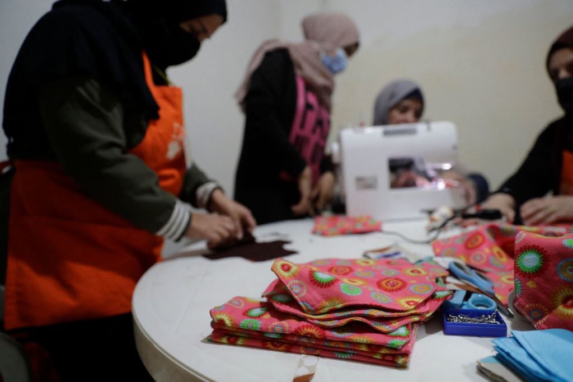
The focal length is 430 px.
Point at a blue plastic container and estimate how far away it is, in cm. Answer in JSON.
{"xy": [472, 326], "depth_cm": 53.7}
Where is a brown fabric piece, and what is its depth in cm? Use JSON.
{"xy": [253, 251], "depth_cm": 91.2}
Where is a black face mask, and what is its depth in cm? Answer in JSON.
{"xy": [169, 45], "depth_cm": 90.9}
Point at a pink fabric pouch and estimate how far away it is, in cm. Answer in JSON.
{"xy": [308, 335], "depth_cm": 50.9}
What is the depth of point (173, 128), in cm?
88.7
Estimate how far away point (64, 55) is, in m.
0.691
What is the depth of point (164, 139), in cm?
86.3
